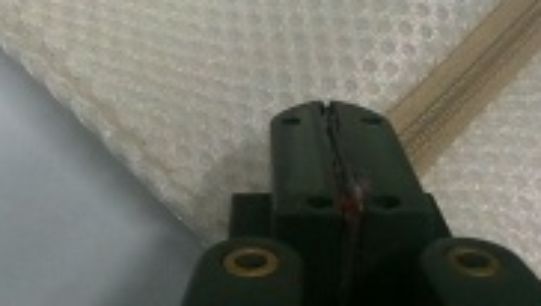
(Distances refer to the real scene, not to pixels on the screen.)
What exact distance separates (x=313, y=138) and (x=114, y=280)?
4.3cm

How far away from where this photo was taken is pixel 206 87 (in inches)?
4.21

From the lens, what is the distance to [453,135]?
112 mm

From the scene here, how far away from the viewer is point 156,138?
0.107 m

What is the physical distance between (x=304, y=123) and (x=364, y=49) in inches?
1.02

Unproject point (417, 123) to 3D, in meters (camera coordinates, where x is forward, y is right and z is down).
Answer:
(0.109, 0.025, -0.005)

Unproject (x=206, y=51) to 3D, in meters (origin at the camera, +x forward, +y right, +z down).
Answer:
(0.111, -0.011, -0.017)

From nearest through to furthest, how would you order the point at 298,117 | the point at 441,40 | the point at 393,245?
1. the point at 393,245
2. the point at 298,117
3. the point at 441,40

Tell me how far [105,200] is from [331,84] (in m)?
0.044

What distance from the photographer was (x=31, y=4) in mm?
121

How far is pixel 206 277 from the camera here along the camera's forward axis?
68 millimetres

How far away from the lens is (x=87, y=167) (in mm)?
115

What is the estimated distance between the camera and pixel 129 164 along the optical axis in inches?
4.42

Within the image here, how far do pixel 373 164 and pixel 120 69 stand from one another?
4.6 cm

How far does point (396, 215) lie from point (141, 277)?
0.171 feet

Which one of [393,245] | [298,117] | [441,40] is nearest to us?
[393,245]

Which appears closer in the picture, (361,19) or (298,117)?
(298,117)

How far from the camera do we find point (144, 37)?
0.363 feet

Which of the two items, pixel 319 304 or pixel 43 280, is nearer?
pixel 319 304

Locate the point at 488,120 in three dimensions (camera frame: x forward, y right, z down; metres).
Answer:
(0.116, 0.039, -0.006)

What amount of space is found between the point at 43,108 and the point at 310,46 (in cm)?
5.0

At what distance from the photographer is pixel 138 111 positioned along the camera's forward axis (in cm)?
10.6
